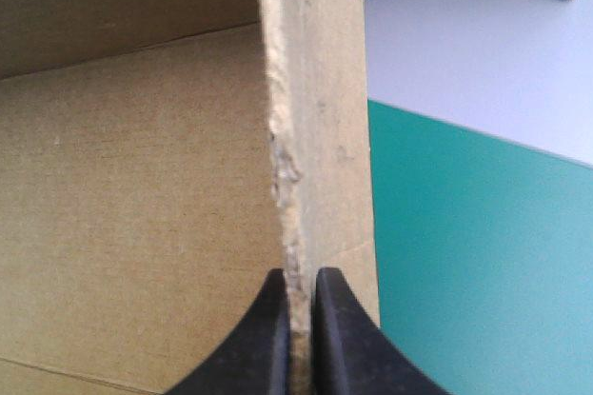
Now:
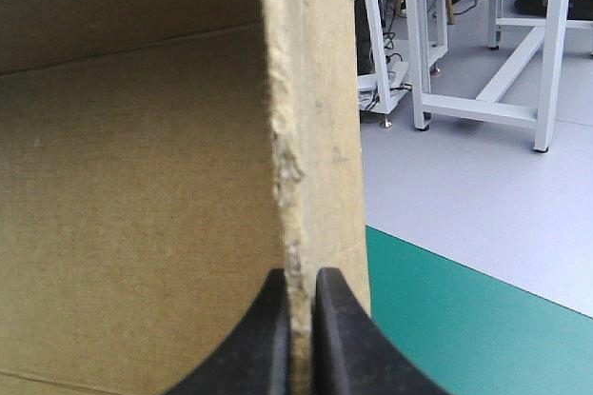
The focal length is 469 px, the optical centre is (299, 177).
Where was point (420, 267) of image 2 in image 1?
[411, 132]
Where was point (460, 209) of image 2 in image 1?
[475, 73]
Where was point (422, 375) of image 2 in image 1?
on the gripper
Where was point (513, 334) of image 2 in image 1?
[516, 196]
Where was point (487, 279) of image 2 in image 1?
[489, 137]
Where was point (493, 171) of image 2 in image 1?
[513, 26]
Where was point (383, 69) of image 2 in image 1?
out of view
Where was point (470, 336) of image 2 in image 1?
[466, 202]
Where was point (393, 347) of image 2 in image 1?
on the gripper
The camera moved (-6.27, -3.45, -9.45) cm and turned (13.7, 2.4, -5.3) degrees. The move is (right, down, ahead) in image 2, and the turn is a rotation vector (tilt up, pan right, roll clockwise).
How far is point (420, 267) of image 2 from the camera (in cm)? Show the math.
In image 1: (411, 132)
Lens distortion: small
Corrected for the turn = (411, 132) rotated by (-13.7, -2.4, 5.3) degrees = (390, 254)
Shift in x = 390 - 420 = -30 px
Pixels from centre = 390 - 299 = 91 px
Depth = (focal length * move right - pixels from centre * move ahead) / shift = (469 * (-6.27) - 91 * (-9.45)) / (-30) = (-2940.63 - (-859.95)) / (-30) = -2080.68 / (-30) = 69.4 cm
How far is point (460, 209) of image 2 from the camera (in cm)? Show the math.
In image 1: (475, 73)
Lens distortion: small
Corrected for the turn = (475, 73) rotated by (-13.7, -2.4, 5.3) degrees = (453, 202)
Shift in x = 453 - 460 = -7 px, too small to triangulate
Depth ~ 208.2 cm
